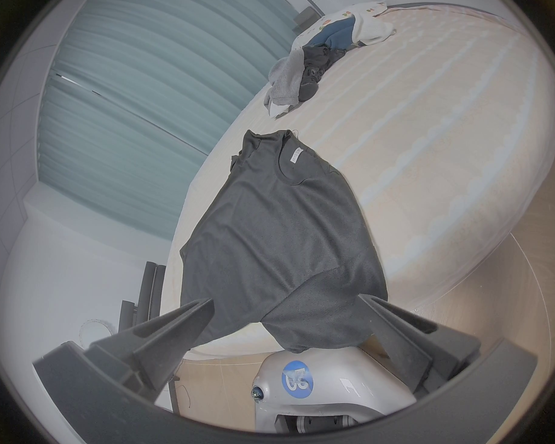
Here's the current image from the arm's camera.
Query: How far is it from the surface at [227, 280] over to the surface at [396, 296] (centimetres)?
Result: 28.5 centimetres
Query: How far would I have to move to get from the surface at [349, 264] to the surface at [273, 342] in a straight line (centimetres)?
Result: 17.8 centimetres
Query: how far away is the surface at [273, 342] from the camera in this shot
Use centimetres.
Result: 21.1 centimetres
